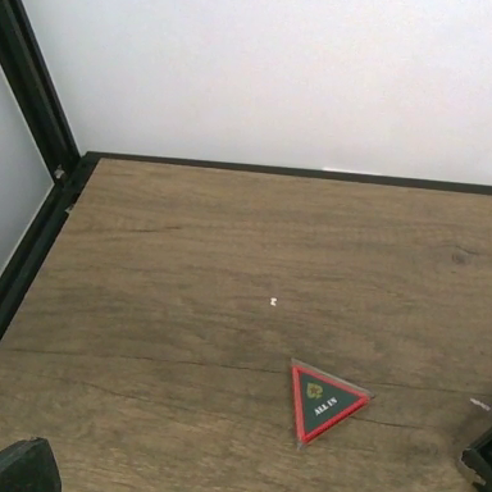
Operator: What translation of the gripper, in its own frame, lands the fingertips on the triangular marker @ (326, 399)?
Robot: right: 2.8cm, down: 16.1cm, forward: 23.0cm
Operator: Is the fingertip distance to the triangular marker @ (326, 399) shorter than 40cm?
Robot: yep
